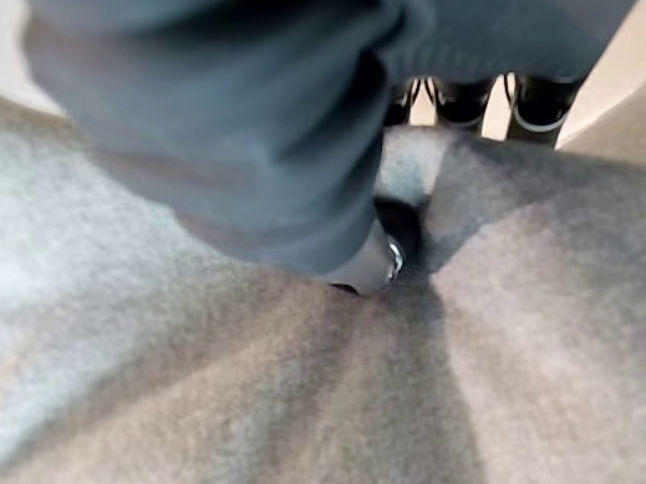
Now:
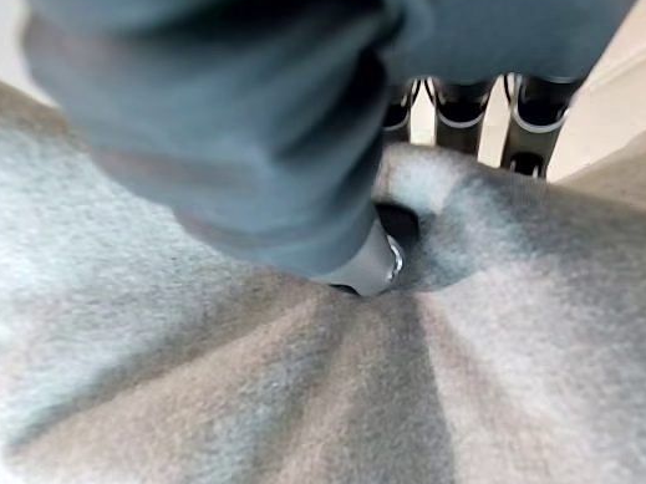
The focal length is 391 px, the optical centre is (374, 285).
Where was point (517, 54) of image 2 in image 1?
on the gripper
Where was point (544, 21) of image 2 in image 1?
on the gripper
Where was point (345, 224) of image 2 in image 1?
on the gripper
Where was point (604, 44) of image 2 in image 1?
on the gripper
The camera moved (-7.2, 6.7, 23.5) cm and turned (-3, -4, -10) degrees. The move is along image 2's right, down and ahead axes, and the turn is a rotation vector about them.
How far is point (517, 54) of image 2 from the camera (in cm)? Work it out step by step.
Same point in image 1: it moves with the camera, so can't triangulate
Estimated depth ≈ 6.8 cm
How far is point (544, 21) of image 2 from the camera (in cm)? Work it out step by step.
Same point in image 1: it moves with the camera, so can't triangulate
Estimated depth ≈ 6.2 cm
